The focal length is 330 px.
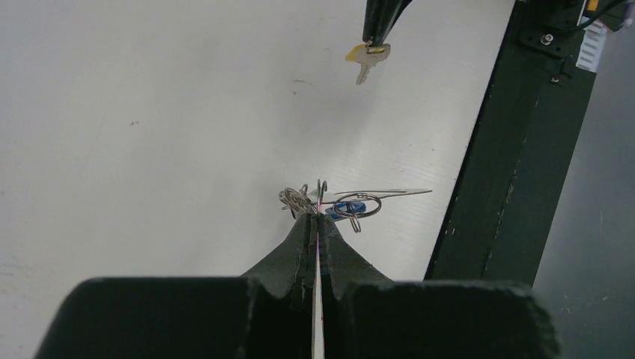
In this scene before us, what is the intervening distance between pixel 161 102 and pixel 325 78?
0.212 m

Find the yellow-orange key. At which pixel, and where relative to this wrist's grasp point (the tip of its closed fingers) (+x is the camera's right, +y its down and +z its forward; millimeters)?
(365, 59), offset (34, -110, 92)

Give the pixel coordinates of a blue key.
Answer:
(348,209)

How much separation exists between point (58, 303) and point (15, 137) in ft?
0.706

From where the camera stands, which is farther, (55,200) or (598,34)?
(598,34)

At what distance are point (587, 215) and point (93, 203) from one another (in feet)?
2.067

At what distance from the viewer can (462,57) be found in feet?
1.399

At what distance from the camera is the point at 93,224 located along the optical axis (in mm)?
399

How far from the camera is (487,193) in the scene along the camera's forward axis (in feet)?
1.360

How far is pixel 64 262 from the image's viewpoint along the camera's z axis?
0.395 meters

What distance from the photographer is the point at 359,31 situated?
0.426 metres

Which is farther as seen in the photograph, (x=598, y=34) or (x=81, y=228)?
(x=598, y=34)

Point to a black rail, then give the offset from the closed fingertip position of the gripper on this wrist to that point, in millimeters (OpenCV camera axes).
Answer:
(517,149), offset (255, -60, 270)

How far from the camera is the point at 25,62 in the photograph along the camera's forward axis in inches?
16.25

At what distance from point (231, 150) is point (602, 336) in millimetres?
524

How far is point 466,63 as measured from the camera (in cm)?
42.6

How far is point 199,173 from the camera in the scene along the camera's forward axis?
1.336 feet

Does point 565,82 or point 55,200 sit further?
point 565,82

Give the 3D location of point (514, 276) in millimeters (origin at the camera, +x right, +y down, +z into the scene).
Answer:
(243, 120, 408)

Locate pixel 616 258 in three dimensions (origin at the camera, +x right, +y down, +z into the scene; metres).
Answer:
(0.379, 0.098, 0.413)
